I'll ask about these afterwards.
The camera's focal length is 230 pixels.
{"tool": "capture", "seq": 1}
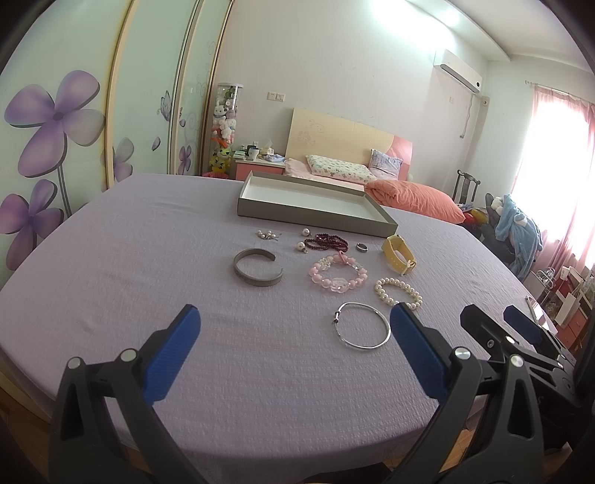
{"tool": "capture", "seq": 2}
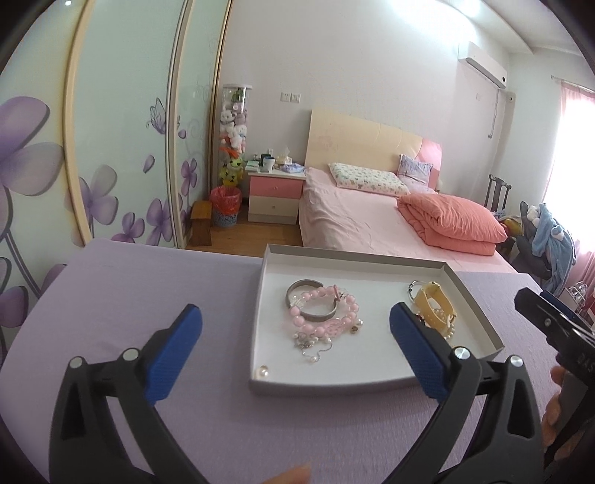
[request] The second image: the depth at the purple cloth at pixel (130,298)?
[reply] 23.4 centimetres.
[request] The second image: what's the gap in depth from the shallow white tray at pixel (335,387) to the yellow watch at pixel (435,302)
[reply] 14.7 centimetres.
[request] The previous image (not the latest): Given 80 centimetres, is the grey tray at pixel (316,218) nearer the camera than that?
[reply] Yes.
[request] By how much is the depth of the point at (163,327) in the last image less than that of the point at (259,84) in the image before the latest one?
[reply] 167.0 centimetres.
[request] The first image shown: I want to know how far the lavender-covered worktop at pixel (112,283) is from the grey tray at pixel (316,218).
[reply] 35.2 centimetres.
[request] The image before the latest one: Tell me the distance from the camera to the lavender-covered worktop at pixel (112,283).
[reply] 20.6 centimetres.
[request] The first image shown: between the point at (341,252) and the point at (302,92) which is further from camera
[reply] The point at (302,92).
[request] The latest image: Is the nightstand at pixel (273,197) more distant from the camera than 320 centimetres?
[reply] No.
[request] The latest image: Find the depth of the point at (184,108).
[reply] 114.9 centimetres.
